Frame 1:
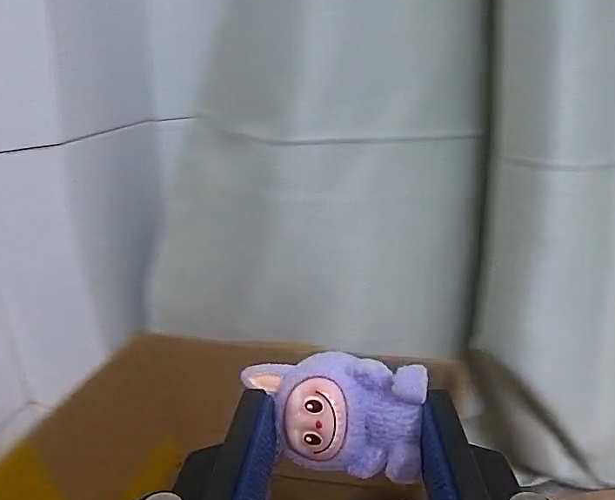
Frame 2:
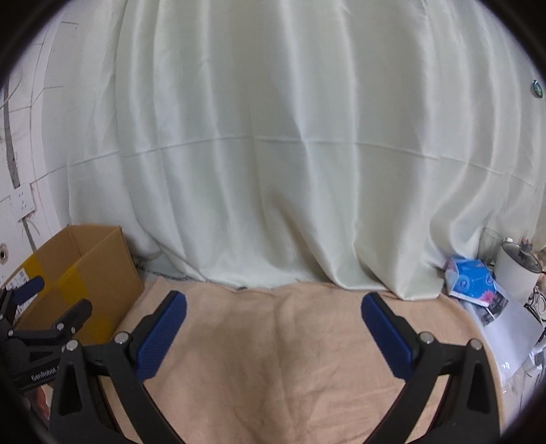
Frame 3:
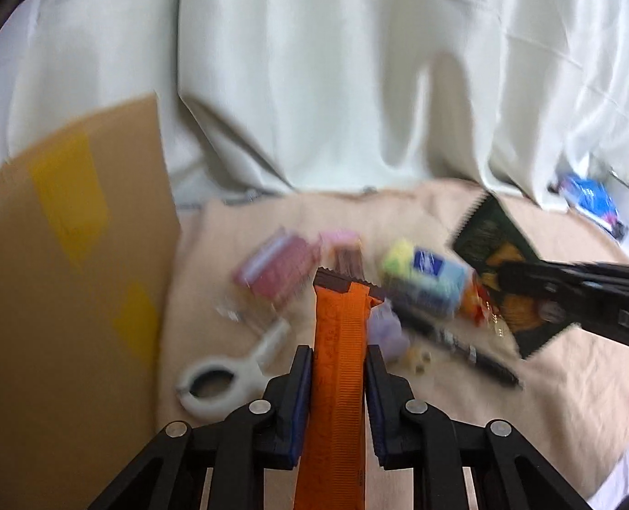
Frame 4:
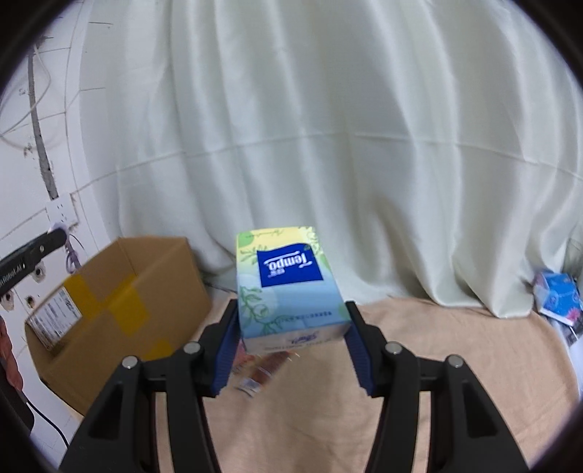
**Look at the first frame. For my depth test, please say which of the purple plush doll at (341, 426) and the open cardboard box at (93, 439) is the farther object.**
The open cardboard box.

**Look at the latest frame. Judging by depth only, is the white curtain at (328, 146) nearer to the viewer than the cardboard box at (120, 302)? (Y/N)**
N.

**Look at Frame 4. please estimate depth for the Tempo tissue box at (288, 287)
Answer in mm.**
109 mm.

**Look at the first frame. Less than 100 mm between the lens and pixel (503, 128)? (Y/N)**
N.

